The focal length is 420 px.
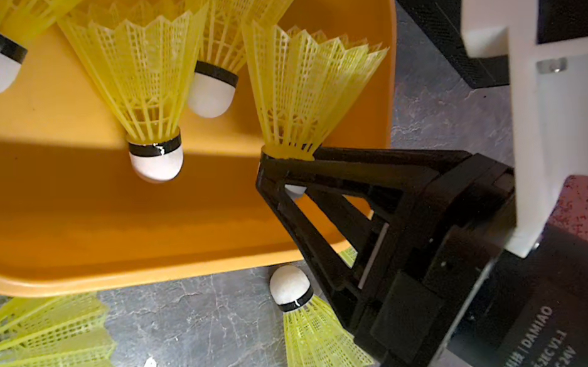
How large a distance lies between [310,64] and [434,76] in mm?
289

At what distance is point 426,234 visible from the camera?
14.6 cm

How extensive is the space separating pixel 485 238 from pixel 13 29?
0.17 meters

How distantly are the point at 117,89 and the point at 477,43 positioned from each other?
0.13 meters

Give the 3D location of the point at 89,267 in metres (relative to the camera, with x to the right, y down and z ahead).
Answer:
(-0.075, 0.029, 0.143)

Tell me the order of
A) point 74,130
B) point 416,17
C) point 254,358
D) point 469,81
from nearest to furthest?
point 74,130, point 254,358, point 416,17, point 469,81

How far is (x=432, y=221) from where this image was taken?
14.6 cm

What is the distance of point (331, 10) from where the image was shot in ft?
0.92

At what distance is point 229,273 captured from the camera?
267 millimetres

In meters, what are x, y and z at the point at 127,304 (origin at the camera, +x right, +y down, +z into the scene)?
(-0.090, 0.062, 0.215)

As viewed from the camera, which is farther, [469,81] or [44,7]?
[469,81]

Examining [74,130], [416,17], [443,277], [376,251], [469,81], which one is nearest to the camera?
[443,277]

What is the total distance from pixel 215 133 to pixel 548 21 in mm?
165

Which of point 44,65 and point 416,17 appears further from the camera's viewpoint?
point 416,17

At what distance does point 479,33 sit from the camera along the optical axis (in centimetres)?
14.8

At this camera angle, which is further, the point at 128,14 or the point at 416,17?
the point at 416,17

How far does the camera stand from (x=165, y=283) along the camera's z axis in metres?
0.23

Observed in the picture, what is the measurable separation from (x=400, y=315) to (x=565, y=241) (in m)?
0.06

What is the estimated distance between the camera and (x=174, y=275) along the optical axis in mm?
161

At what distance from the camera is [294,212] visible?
0.19 m

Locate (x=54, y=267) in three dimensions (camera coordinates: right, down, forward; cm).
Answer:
(-8.3, 2.7, 13.4)

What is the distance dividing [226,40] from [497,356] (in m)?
0.18

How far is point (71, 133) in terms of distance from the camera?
0.614 feet
